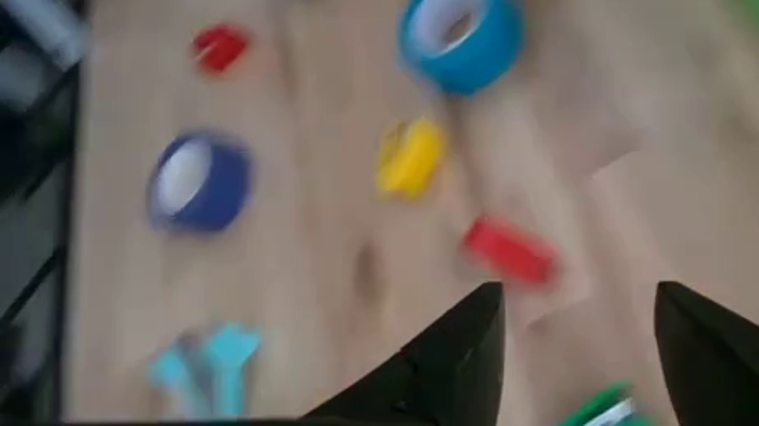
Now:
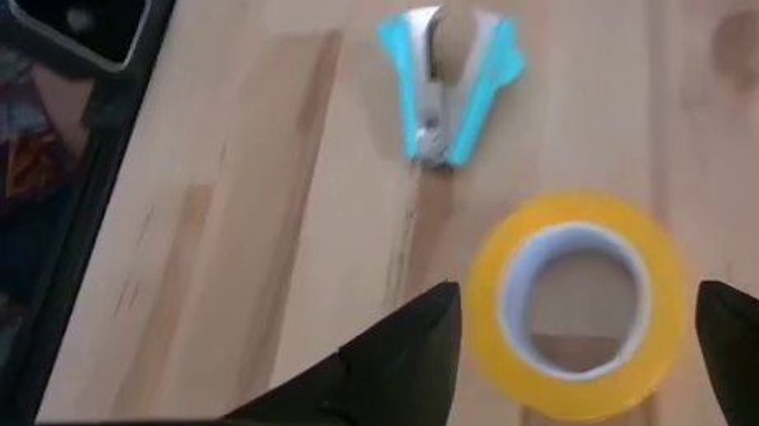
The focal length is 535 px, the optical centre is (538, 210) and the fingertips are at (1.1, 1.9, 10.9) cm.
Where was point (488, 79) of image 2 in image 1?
[229, 368]
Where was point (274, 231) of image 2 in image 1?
out of view
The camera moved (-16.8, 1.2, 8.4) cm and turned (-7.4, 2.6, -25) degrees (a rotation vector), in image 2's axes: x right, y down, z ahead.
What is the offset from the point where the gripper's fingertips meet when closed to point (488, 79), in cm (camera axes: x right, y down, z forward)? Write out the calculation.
Same point in image 1: (229, 368)
Lens distortion: small
With the camera's turn undone = (229, 368) rotated by (7.4, -2.6, 25) degrees = (177, 150)
Shift in x = 177 - 488 = -311 px
Pixels from centre = 177 - 538 = -361 px
Depth = (focal length × move right - pixels from centre × move ahead) / shift = (535 × (-16.8) - (-361) × 8.4) / (-311) = (-8988 - (-3032.4)) / (-311) = -5955.6 / (-311) = 19.1 cm
Right of the camera = (x - centre x) × depth / focal length = (488 - 538) × 19.1 / 535 = -1.8 cm
Down from the camera = (y - centre y) × depth / focal length = (79 - 210) × 19.1 / 535 = -4.7 cm
From the fingertips = (right, down, depth) - fingertips = (-1.8, -4.7, 19.1) - (1.1, 1.9, 10.9) = (-2.9, -6.6, 8.2) cm
Between the fingers? no
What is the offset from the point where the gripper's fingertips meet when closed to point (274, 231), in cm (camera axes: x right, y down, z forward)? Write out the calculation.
Same point in image 1: out of view, so can't triangulate
Depth by eye ≈ 20.3 cm
Right of the camera = (x - centre x) × depth / focal length = (274 - 538) × 20.3 / 535 = -10.0 cm
Down from the camera = (y - centre y) × depth / focal length = (231 - 210) × 20.3 / 535 = 0.8 cm
From the fingertips = (right, down, depth) - fingertips = (-10.0, 0.8, 20.3) - (1.1, 1.9, 10.9) = (-11.1, -1.1, 9.4) cm
Between the fingers? no
